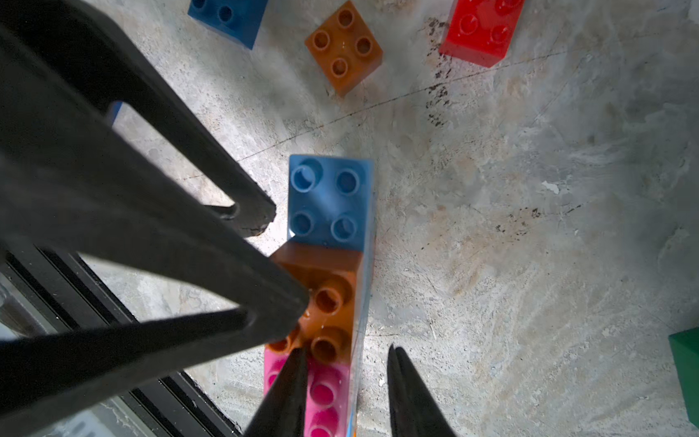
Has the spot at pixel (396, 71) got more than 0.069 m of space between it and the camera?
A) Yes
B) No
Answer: A)
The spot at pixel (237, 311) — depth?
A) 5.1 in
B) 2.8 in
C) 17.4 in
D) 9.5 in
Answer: B)
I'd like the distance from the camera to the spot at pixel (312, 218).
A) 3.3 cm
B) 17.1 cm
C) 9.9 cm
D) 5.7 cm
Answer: C)
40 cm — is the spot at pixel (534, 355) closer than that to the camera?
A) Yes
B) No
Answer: A)
